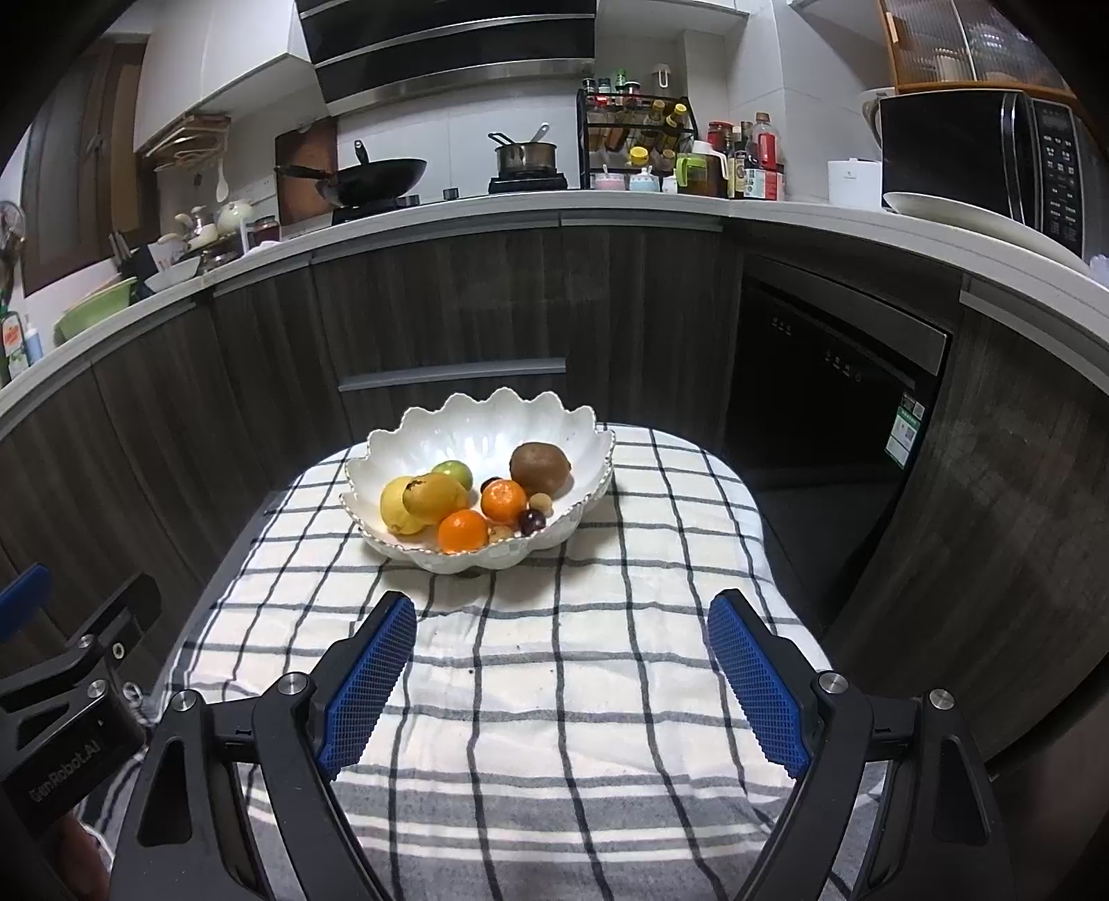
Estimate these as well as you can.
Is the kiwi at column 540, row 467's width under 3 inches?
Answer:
Yes.
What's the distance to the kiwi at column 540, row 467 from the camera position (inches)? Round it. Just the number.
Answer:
17
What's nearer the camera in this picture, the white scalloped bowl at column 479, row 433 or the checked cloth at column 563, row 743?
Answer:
checked cloth
